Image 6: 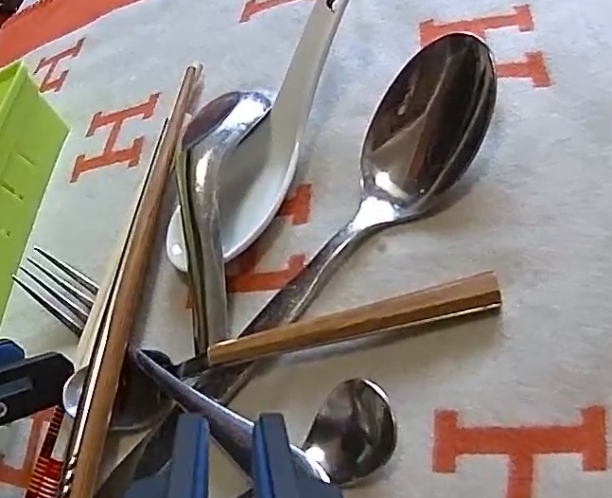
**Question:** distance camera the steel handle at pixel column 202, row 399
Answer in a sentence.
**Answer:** That's 16.5 centimeters.

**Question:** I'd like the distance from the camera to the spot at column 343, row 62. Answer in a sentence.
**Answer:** I'd estimate 22.2 centimeters.

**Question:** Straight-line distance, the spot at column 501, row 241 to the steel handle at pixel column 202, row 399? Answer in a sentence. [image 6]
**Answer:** It's about 9.8 centimeters.

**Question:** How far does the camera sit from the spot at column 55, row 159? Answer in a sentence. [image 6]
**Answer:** The camera is 28.1 centimeters from the spot at column 55, row 159.

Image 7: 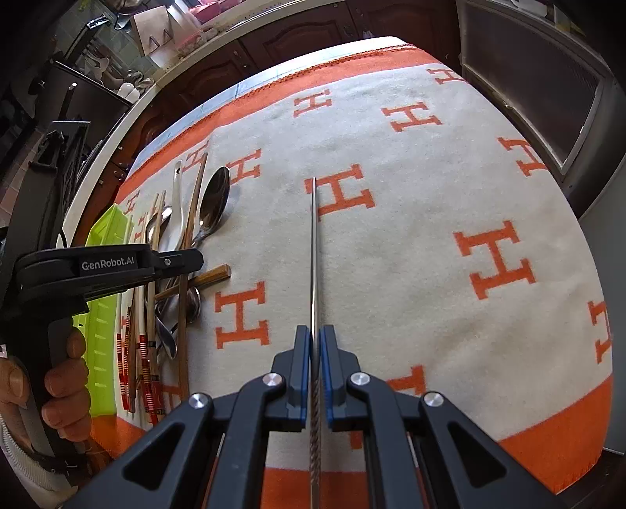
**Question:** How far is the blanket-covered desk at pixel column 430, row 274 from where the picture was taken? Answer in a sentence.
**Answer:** It's 12.7 centimeters away.

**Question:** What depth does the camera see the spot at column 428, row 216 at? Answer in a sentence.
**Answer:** I'd estimate 13.9 centimeters.

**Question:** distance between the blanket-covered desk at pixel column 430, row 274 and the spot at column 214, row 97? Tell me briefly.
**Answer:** Roughly 52.0 centimeters.

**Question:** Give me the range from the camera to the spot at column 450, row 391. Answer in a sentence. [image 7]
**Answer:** The depth is 10.0 centimeters.

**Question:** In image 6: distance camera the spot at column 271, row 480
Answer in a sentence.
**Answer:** The spot at column 271, row 480 sits about 9.6 centimeters away.

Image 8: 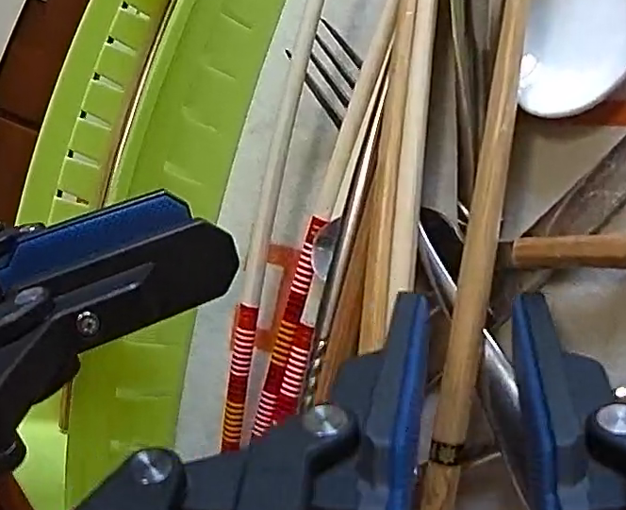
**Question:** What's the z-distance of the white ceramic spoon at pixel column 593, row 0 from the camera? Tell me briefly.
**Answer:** About 12.2 centimeters from the camera.

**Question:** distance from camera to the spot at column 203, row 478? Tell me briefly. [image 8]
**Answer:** Around 8.1 centimeters.

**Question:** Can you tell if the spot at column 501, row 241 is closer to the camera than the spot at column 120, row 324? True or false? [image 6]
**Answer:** true

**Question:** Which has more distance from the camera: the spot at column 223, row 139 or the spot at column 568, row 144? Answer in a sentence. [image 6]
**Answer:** The spot at column 223, row 139 is deeper.

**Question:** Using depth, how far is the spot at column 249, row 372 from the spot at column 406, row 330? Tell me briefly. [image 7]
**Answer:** Somewhere around 10.2 centimeters.

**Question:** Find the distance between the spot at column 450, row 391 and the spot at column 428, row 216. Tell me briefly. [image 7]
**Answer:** Estimated: 10.6 centimeters.

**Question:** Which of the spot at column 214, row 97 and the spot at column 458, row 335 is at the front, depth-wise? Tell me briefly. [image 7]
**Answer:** The spot at column 458, row 335, it seems.

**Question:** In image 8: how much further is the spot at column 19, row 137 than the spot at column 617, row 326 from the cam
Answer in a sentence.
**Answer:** Depth difference is 28.6 centimeters.

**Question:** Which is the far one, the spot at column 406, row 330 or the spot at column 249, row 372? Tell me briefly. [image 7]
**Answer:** The spot at column 249, row 372, I'd say.

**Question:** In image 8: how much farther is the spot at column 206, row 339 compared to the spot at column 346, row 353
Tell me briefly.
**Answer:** Roughly 6.2 centimeters.

